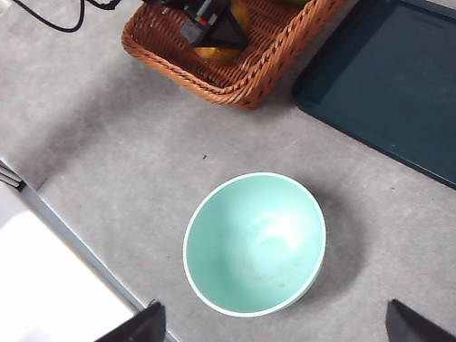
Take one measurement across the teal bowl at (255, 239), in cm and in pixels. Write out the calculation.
Real size ≈ 12.0 cm
Edges: (254, 173), (254, 316)
Size in the image = 316 − 173 = 143 px
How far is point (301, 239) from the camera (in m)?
0.372
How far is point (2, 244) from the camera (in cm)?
47.2
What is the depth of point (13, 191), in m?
0.502
